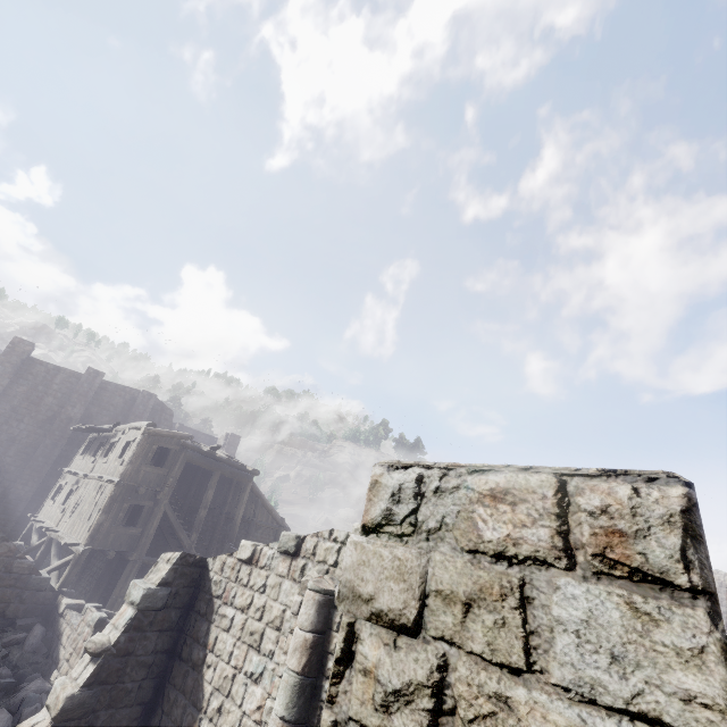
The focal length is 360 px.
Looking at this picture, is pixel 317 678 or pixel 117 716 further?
pixel 117 716

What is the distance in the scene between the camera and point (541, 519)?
4.44 feet

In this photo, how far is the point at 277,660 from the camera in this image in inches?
287

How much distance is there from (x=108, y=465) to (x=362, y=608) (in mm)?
22090

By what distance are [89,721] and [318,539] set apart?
19.9 feet

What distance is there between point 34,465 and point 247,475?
17.3 meters

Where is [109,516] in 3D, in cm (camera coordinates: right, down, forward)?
(-1152, 694, 1650)

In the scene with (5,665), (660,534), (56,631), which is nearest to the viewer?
(660,534)

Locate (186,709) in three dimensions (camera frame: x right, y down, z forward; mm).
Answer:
(-3895, 7627, 8016)

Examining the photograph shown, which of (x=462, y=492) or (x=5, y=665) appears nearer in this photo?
(x=462, y=492)

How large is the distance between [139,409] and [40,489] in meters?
8.20

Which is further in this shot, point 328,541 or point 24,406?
point 24,406

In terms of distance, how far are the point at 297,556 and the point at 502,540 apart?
26.5ft

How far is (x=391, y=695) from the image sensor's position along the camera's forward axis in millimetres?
1353

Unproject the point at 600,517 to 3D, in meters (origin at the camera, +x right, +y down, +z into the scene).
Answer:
(0.82, 0.53, 1.25)

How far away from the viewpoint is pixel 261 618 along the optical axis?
316 inches

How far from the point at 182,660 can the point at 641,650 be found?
11281mm

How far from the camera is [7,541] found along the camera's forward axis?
13.5 m

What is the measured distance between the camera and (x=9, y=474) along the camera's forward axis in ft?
84.1

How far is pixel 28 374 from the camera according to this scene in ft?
90.1

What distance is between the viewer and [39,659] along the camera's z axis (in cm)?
1239

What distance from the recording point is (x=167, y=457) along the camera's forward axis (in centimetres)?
1880

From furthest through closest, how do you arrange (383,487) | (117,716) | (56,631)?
(56,631), (117,716), (383,487)
